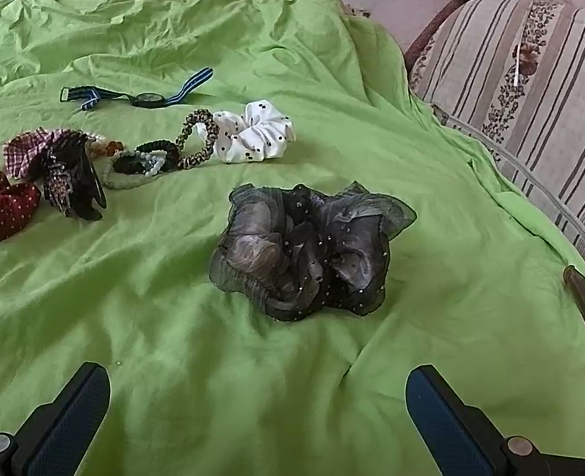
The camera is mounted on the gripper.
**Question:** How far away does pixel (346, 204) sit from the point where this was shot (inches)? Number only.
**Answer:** 7.6

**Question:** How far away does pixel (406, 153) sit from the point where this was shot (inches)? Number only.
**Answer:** 16.3

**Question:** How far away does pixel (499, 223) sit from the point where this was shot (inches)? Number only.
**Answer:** 13.4

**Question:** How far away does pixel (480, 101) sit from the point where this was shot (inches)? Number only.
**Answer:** 18.6

